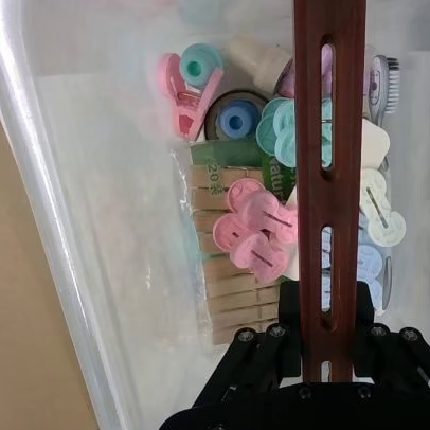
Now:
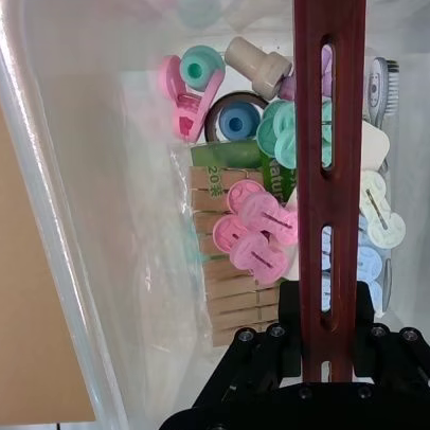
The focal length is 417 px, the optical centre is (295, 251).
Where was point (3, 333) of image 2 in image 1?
out of view
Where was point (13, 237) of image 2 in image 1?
out of view
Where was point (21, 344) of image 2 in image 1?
out of view
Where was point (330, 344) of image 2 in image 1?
moved
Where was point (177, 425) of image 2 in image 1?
on the gripper
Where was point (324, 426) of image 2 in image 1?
on the gripper
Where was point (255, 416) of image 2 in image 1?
on the gripper
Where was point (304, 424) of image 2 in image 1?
on the gripper
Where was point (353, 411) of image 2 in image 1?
on the gripper
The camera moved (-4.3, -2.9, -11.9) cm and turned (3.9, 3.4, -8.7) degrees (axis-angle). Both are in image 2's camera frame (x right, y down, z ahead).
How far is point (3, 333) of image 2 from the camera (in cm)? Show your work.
Match in image 1: out of view, so can't triangulate
Depth ≈ 46.4 cm
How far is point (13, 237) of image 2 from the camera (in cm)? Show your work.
Match in image 1: out of view, so can't triangulate
Depth ≈ 43.2 cm
